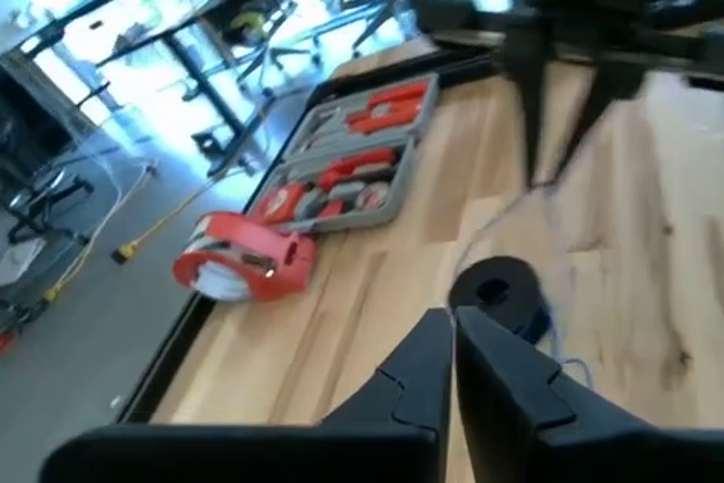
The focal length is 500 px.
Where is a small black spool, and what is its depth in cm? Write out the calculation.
Pixel: (498, 288)
Opposite edges: (462, 272), (547, 311)
Apparent size = sqrt((547 - 462)**2 + (311 - 272)**2) = 94 px
Real size ~ 7.2 cm
Depth = focal length * real size / apparent size = 500 * 7.2 / 94 = 38.3 cm
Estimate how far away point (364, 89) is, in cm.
74.2
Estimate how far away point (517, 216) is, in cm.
43.6
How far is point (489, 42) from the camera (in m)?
0.290
